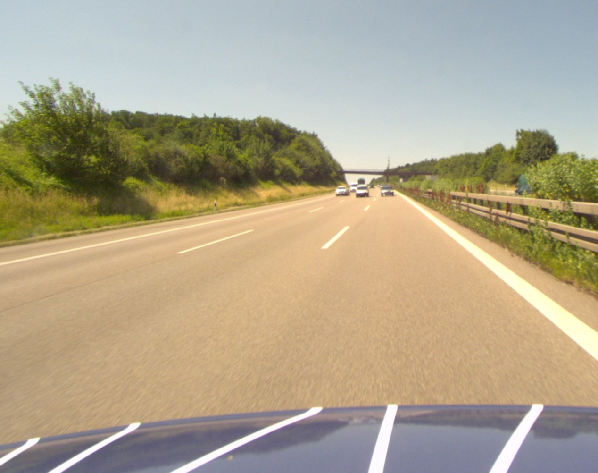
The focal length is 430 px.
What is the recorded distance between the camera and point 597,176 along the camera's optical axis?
21.9 ft

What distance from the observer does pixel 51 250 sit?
15.9 m

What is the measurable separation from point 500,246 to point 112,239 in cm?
1458

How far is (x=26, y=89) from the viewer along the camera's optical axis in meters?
27.9

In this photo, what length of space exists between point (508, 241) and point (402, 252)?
2.59 m

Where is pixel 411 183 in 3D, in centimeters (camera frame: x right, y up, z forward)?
(1648, 747, 5931)

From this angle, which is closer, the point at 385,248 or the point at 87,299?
the point at 87,299

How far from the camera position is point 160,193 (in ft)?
116

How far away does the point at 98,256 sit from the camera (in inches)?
535

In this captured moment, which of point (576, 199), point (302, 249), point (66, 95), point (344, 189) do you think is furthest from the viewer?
point (344, 189)

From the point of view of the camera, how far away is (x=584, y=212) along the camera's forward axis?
6767 millimetres

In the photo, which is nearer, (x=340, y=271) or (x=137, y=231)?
(x=340, y=271)

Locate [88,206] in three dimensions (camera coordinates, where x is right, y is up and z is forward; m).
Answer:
(-11.17, 1.82, 27.01)

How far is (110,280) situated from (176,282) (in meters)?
1.59

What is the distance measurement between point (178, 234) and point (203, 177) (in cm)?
2994

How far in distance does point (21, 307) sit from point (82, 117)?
23.5m

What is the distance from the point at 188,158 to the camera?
137 ft

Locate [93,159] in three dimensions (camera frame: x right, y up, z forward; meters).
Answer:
(-14.20, 5.74, 34.74)

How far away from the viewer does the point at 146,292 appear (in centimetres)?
822

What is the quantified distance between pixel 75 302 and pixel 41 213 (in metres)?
18.2

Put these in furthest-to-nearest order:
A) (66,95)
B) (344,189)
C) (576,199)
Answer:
(344,189) → (66,95) → (576,199)

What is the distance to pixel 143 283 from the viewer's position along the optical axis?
357 inches

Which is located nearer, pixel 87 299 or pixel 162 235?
pixel 87 299
